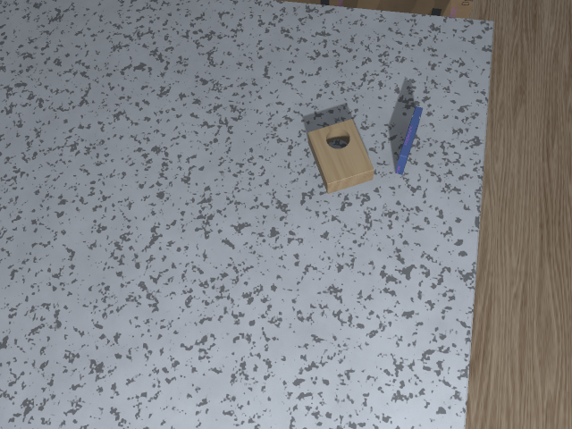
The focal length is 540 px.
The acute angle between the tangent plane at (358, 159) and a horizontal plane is 0 deg.
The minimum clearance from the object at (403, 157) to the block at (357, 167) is 3 cm.
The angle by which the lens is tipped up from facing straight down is 23 deg.
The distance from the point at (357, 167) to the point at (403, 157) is 5 cm.
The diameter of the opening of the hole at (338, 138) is 3 cm.
